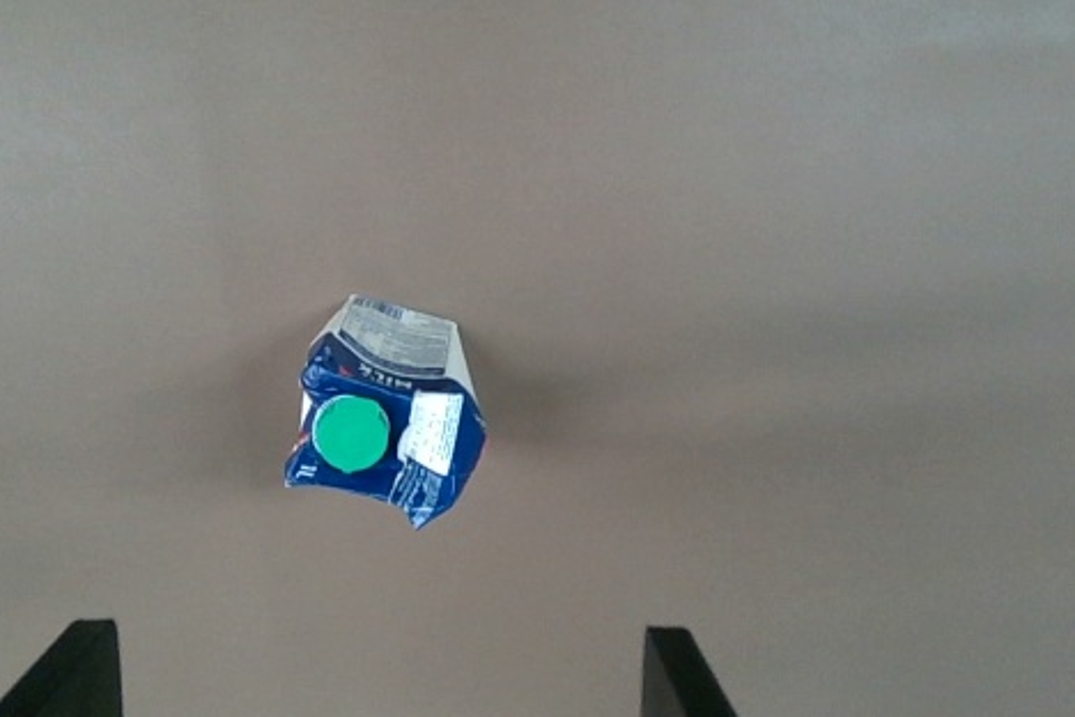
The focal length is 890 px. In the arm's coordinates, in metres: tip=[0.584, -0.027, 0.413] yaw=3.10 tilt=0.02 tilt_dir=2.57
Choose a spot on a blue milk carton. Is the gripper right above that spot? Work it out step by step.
Blue milk carton: at (389, 407)
Where the gripper would land: (411, 397)
Offset right in the image ≈ -0.009 m
Offset up in the image ≈ -0.004 m
Image right, in the arm's axes = (cos(yaw), sin(yaw)) = (cos(3.10), sin(3.10)) = (-0.999, 0.042)
Image up, in the arm's axes = (-sin(yaw), cos(yaw)) = (-0.042, -0.999)
Move = offset right * image right + offset up * image up = -0.009 * (-0.999, 0.042) + (-0.004) * (-0.042, -0.999) = (0.009, 0.004) m
New position = tip + move = (0.584, -0.027) + (0.009, 0.004) = (0.593, -0.023) m
Distance to move = sqrt(0.009^2 + 0.004^2) = 0.010 m
Lined up (within 0.02 m)? 0.010 < 0.02, so yes
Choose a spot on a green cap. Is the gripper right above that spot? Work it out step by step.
Green cap: at (347, 430)
Where the gripper would land: (411, 397)
Offset right in the image ≈ -0.027 m
Offset up in the image ≈ -0.013 m
Image right, in the arm's axes = (cos(yaw), sin(yaw)) = (cos(3.10), sin(3.10)) = (-0.999, 0.042)
Image up, in the arm's axes = (-sin(yaw), cos(yaw)) = (-0.042, -0.999)
Move = offset right * image right + offset up * image up = -0.027 * (-0.999, 0.042) + (-0.013) * (-0.042, -0.999) = (0.028, 0.012) m
New position = tip + move = (0.584, -0.027) + (0.028, 0.012) = (0.612, -0.015) m
Distance to move = sqrt(0.028^2 + 0.012^2) = 0.030 m
Lined up (within 0.02 m)? 0.030 >= 0.02, so no
